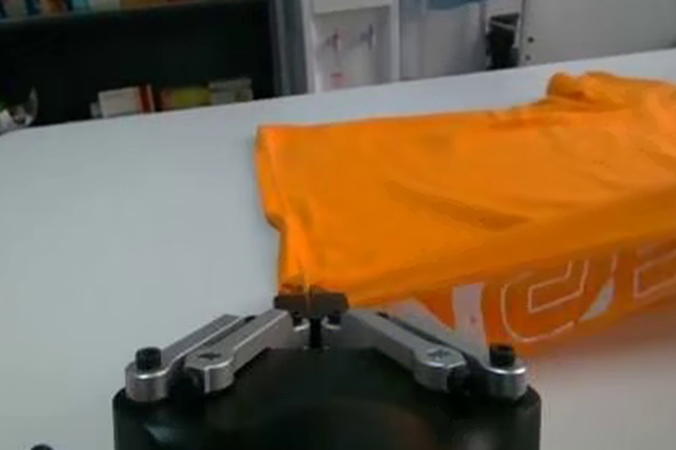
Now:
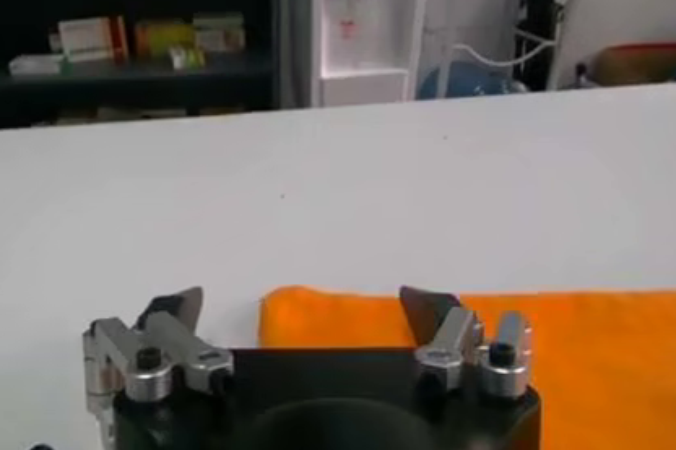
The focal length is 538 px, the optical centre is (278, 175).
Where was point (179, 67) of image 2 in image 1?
hidden
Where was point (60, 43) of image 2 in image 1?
[100, 109]
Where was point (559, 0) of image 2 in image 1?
[515, 46]
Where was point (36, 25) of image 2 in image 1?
[80, 96]
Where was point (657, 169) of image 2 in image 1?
[500, 103]
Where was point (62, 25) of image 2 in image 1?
[101, 94]
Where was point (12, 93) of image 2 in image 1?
hidden
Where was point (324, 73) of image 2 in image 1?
hidden
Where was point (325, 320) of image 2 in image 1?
[301, 164]
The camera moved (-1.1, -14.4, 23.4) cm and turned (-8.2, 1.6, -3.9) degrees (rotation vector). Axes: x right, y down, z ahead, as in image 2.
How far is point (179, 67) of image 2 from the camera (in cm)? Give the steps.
Same point in image 1: hidden, so can't triangulate
Depth: about 143.0 cm
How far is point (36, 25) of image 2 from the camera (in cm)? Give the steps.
Same point in image 1: (80, 96)
Lens distortion: small
Without the rotation = (80, 96) rotated by (8.2, -1.6, 3.9) degrees = (64, -1)
Disparity in x = 64 - 36 = 28 px
Pixels from centre = 64 - 278 = -214 px
Depth = (focal length * move right - pixels from centre * move ahead) / disparity = (538 * (-1.1) - (-214) * 23.4) / 28 = (-591.8 - (-5007.6)) / 28 = 4415.8 / 28 = 157.7 cm
